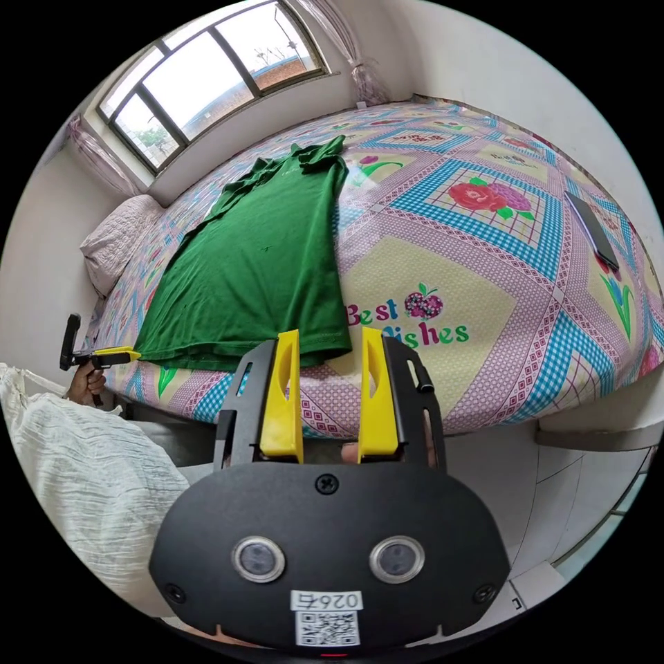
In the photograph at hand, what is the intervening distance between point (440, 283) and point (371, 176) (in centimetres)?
26.8

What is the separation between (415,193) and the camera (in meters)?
0.24

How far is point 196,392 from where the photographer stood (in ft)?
0.76

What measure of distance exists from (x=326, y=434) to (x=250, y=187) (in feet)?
2.03

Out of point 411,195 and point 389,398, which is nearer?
point 389,398

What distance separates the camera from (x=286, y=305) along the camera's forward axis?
0.22 metres

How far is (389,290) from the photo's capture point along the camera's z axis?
0.19m

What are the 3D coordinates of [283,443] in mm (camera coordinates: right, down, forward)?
(-18, 38, 61)

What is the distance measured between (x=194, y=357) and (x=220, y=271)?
0.493 feet

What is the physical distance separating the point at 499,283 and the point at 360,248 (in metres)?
0.16

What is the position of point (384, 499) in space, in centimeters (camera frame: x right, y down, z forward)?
(1.4, 4.4, 4.0)

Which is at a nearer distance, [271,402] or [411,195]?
[271,402]

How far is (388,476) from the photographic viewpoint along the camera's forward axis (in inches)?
1.78

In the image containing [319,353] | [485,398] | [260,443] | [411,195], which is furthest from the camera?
[411,195]

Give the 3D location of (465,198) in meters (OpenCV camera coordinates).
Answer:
(0.196, -0.202, 0.204)

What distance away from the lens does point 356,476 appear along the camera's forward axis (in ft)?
0.15

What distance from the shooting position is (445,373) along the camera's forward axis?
15.1 cm

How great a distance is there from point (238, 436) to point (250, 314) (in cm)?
19.9

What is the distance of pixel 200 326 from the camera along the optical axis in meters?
0.26

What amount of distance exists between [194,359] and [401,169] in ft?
1.60

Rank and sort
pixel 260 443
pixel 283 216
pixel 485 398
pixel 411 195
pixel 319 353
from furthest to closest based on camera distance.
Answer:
pixel 283 216
pixel 411 195
pixel 319 353
pixel 485 398
pixel 260 443

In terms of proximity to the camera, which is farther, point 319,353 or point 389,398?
point 319,353

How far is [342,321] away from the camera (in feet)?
0.62
